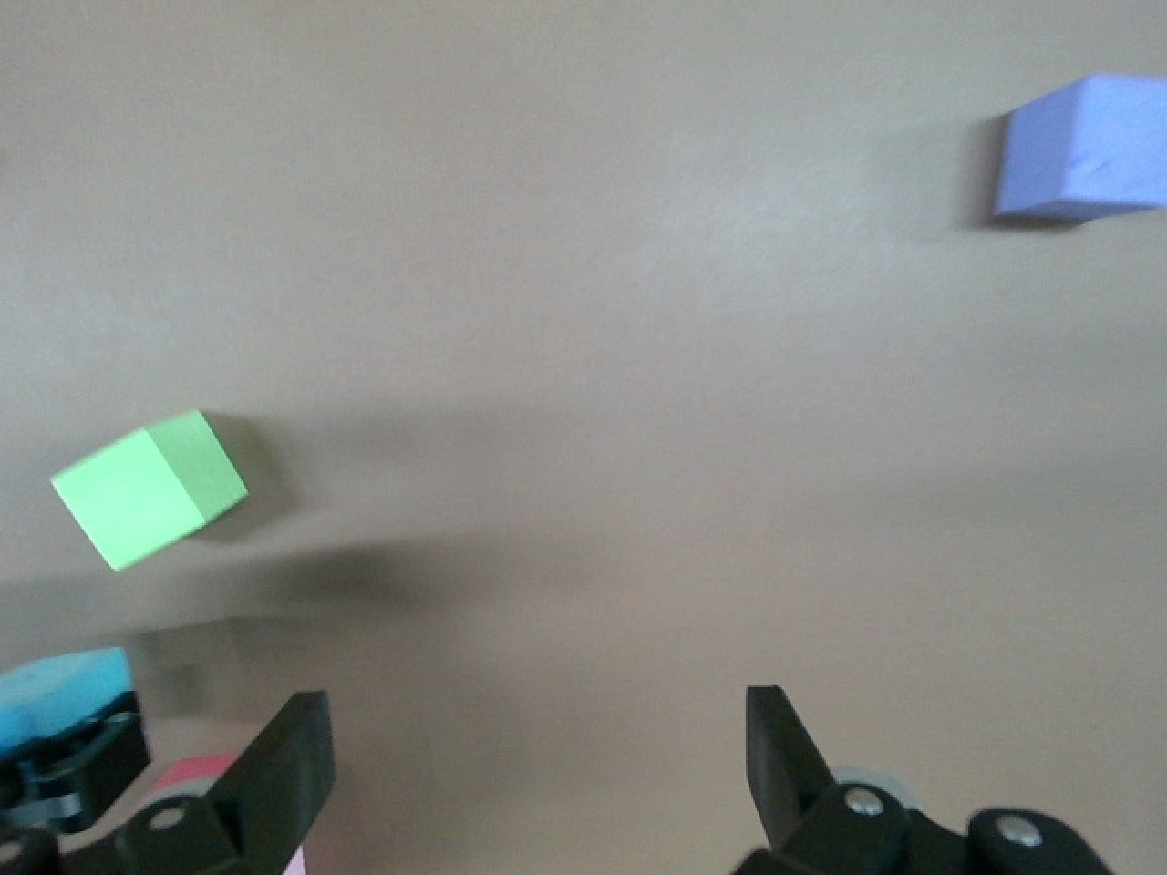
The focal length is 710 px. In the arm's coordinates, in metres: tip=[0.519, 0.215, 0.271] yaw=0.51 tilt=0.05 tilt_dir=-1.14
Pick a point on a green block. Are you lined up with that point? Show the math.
Green block: at (148, 491)
Spot straight below the gripper: (567, 463)
Error right in the picture ≈ -0.223 m
Error up in the picture ≈ 0.001 m
Picture right, in the arm's axes = (cos(yaw), sin(yaw)) = (cos(0.51), sin(0.51)) = (0.873, 0.488)
Picture up, in the arm's axes = (-sin(yaw), cos(yaw)) = (-0.488, 0.873)
Move = error right × picture right + error up × picture up = -0.223 × (0.873, 0.488) + 0.001 × (-0.488, 0.873) = (-0.195, -0.108) m
Target = tip + move = (0.519, 0.215) + (-0.195, -0.108) = (0.324, 0.107) m
Distance to move = √((-0.195)² + (-0.108)²) = 0.223 m
Lined up (within 0.02 m)? 0.223 ≥ 0.02, so no
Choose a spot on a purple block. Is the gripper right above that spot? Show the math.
Purple block: at (1084, 159)
Spot straight below the gripper: (567, 463)
Error right in the picture ≈ 0.267 m
Error up in the picture ≈ 0.166 m
Picture right, in the arm's axes = (cos(yaw), sin(yaw)) = (cos(0.51), sin(0.51)) = (0.873, 0.488)
Picture up, in the arm's axes = (-sin(yaw), cos(yaw)) = (-0.488, 0.873)
Move = error right × picture right + error up × picture up = 0.267 × (0.873, 0.488) + 0.166 × (-0.488, 0.873) = (0.152, 0.275) m
Target = tip + move = (0.519, 0.215) + (0.152, 0.275) = (0.671, 0.490) m
Distance to move = √(0.152² + 0.275²) = 0.314 m
Lined up (within 0.02 m)? 0.314 ≥ 0.02, so no
